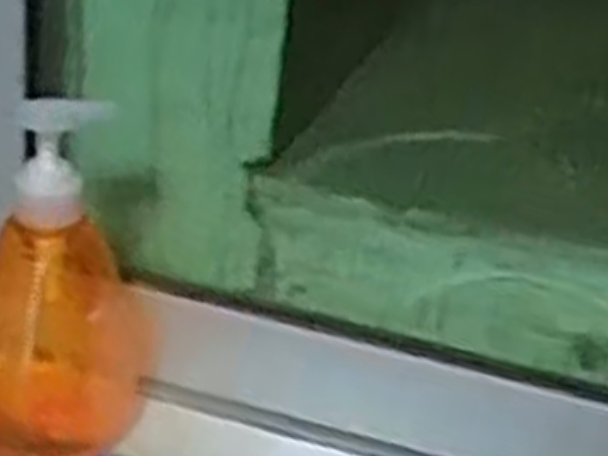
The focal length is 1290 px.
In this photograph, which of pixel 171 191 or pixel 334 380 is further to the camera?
pixel 171 191

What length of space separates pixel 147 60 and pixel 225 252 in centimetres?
11.3

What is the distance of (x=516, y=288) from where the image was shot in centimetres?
65.5

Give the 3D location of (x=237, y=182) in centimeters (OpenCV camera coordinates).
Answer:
(-3.5, -2.4, 69.1)

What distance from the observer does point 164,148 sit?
0.699 metres

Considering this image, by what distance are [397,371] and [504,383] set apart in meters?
0.053

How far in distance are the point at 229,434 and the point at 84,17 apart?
0.229 meters

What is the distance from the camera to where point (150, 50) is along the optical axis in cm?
67.4

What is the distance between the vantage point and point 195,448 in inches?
26.68

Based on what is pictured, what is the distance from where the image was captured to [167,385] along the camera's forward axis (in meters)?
0.674

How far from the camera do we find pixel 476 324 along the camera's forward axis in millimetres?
676

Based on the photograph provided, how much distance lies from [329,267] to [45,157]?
0.570ft

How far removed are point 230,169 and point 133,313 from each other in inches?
3.70

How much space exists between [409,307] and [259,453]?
0.111 meters

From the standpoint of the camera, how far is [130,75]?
0.686 meters

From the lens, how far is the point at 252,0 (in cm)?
65.3

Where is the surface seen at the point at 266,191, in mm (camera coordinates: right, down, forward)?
(-20, -19, 685)

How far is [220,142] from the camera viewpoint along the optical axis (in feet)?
2.253

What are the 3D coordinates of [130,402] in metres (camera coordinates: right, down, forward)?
(-0.092, 0.092, 0.675)
